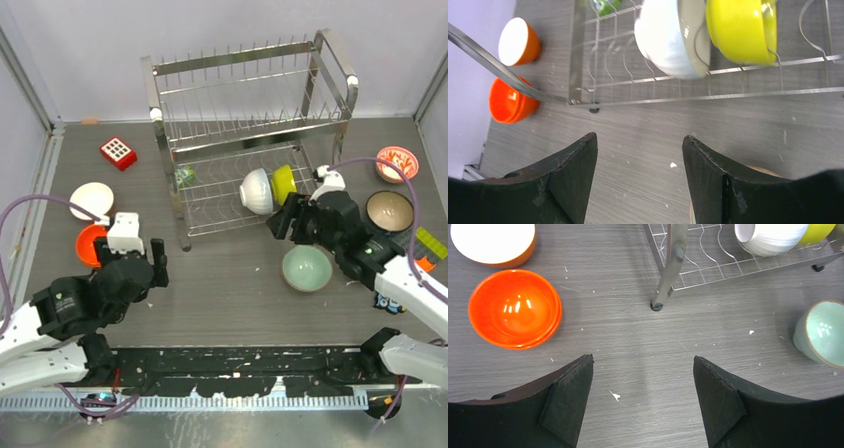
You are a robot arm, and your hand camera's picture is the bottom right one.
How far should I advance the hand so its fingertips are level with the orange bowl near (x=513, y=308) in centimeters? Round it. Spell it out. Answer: Fourteen centimetres.
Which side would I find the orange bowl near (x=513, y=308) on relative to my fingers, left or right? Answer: Left.
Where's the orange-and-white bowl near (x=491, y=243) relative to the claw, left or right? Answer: Left.
